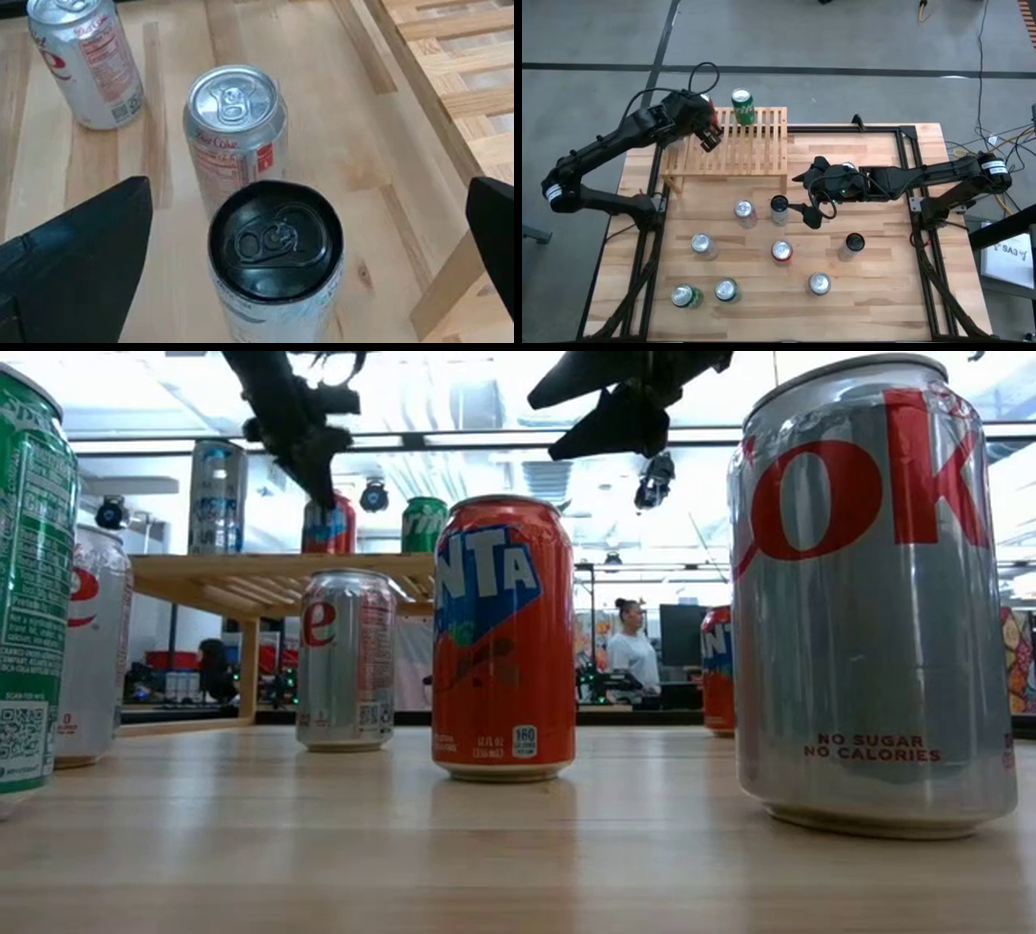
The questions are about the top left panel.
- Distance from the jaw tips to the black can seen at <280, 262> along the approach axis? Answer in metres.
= 0.056
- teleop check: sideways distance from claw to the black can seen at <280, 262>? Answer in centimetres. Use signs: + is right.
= -1.0
